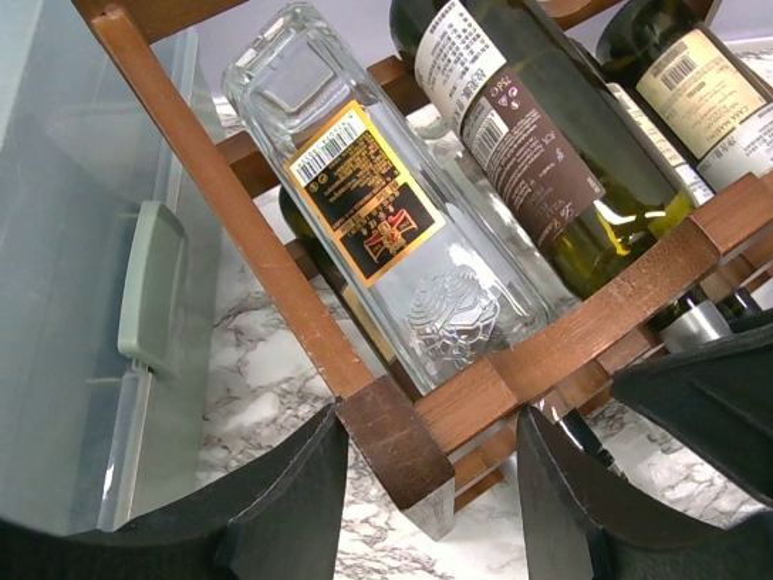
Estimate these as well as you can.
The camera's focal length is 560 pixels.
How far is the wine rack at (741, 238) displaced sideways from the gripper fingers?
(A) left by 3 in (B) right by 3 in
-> (B) right by 3 in
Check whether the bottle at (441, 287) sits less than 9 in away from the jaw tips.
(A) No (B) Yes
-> (B) Yes
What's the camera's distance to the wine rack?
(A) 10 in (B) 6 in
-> (B) 6 in
